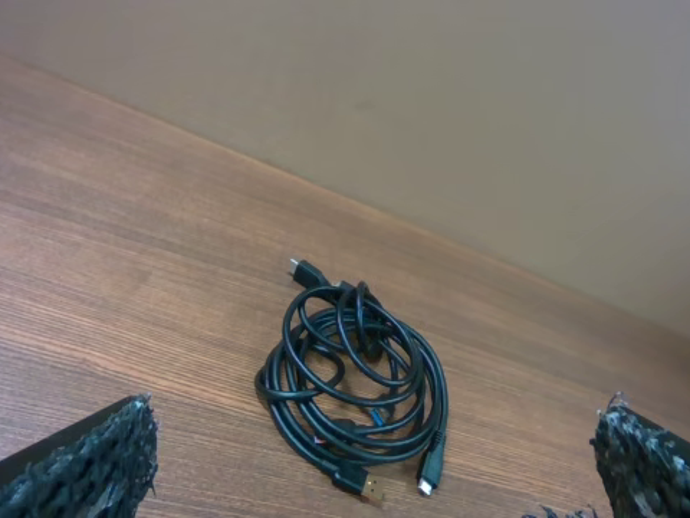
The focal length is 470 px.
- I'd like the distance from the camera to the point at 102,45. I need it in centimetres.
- 54.9 centimetres
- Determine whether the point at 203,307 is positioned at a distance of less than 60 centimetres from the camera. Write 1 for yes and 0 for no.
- 1
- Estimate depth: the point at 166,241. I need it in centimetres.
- 39.8 centimetres
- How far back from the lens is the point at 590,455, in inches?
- 15.1 inches
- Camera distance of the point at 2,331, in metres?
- 0.274 metres
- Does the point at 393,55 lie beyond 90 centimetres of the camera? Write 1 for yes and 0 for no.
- 0
